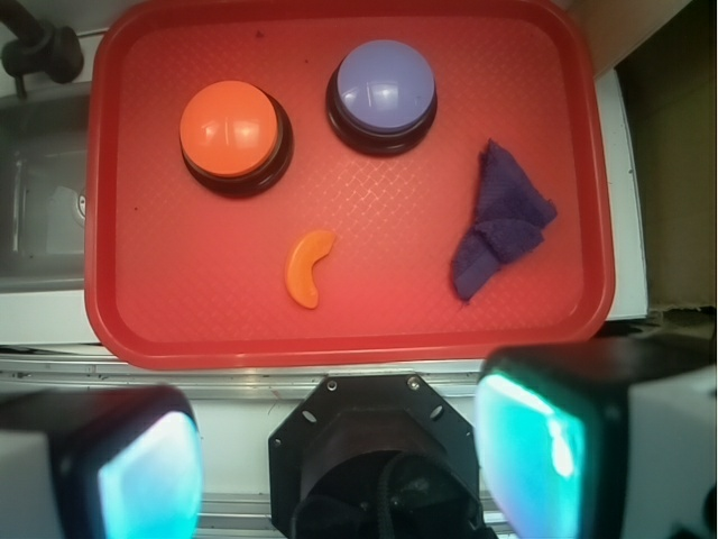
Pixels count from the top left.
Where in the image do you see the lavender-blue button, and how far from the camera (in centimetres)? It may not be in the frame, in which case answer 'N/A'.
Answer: (x=383, y=91), 26 cm
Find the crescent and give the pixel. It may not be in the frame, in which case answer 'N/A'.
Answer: (x=309, y=266)
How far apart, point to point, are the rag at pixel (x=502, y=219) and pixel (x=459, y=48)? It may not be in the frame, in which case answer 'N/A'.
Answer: Straight line: 15 cm.
